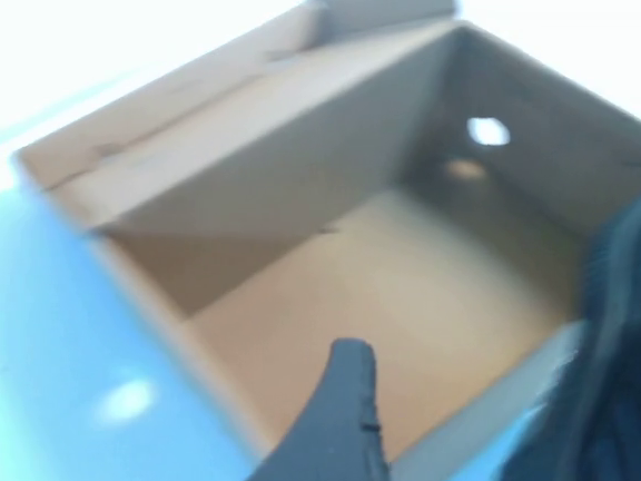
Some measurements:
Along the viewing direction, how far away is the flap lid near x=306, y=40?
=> 0.655 meters from the camera.
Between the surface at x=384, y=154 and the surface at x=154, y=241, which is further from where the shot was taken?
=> Probably the surface at x=384, y=154.
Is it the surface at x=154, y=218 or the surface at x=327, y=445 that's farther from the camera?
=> That's the surface at x=154, y=218.
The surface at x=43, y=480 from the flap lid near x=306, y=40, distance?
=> Roughly 0.441 meters.
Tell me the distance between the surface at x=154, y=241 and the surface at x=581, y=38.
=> Roughly 0.477 meters.
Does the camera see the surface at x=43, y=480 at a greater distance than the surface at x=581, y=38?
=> no
